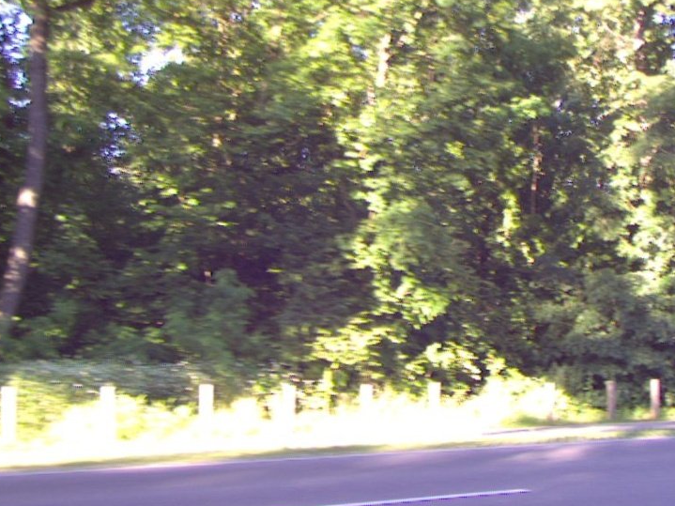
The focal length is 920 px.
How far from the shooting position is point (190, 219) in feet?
66.9

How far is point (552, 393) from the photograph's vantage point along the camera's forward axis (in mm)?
22131

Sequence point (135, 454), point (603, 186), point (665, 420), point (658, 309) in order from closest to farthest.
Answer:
1. point (135, 454)
2. point (665, 420)
3. point (658, 309)
4. point (603, 186)

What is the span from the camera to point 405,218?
58.7ft

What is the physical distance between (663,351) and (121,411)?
13819 mm

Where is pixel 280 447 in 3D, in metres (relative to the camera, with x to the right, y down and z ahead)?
(-0.78, 2.53, 12.31)

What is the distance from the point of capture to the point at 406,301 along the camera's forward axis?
66.1 ft

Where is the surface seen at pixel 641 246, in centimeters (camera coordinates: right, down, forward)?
(796, -13, 2446)

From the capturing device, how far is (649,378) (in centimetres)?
2176

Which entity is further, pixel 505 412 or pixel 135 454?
pixel 505 412

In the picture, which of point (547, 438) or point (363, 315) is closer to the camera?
point (547, 438)

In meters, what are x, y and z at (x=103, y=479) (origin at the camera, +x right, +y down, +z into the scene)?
(-2.35, 2.18, 9.07)

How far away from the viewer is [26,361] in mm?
17094

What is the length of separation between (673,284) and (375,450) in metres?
14.8

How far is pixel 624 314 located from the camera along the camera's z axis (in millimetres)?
23014

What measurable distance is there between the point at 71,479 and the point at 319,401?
34.3ft

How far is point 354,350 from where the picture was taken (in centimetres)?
1836

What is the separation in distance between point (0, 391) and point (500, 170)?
1698 centimetres

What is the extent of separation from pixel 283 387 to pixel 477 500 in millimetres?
10398

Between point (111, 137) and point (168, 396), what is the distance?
27.1 feet

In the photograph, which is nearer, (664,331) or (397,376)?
(397,376)

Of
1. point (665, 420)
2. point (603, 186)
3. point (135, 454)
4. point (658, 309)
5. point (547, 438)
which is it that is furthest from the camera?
point (603, 186)

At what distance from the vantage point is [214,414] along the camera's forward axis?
16.5 metres
